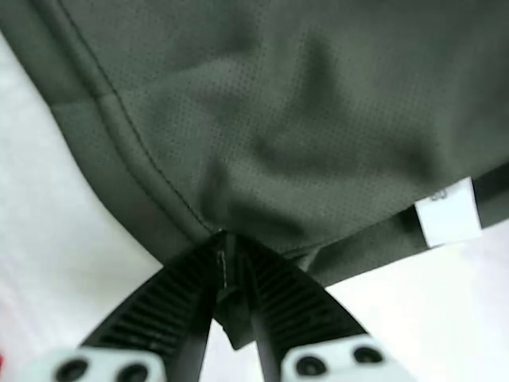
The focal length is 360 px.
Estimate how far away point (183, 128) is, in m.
0.107
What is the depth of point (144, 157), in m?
0.108
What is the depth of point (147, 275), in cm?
12.7
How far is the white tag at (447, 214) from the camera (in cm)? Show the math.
Actual size: about 1.7 cm
Endpoints: (442, 190), (454, 242)
Size in the image = sqrt((454 - 442)^2 + (242 - 190)^2) = 53 px
Distance = focal length * actual size / size in the image = 360 * 1.7 / 53 = 11.5 cm
